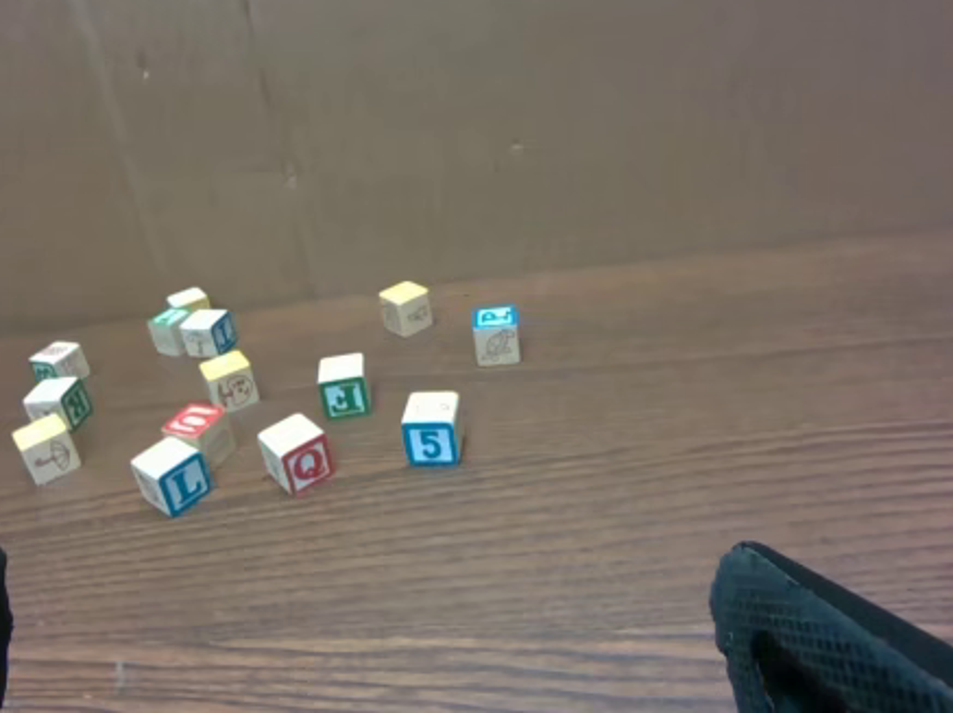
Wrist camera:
Question: If you stood facing the lens, would the yellow-faced cube near (225, 371) be on your right compared to the blue-marked cube near (435, 406)?
Answer: yes

Question: From the wrist camera's view, on which side of the gripper, left or right, could another object sit while sharing the acorn-marked cube near (293, 443)'s side?
Answer: left

Question: Would a small move of the gripper to the camera's left take it farther from the acorn-marked cube near (293, 443)?
Answer: no

Question: Listing them right to left as the camera sees them, which should I name first, the blue-marked cube near (435, 406) or the yellow-faced cube near (225, 371)?
Answer: the blue-marked cube

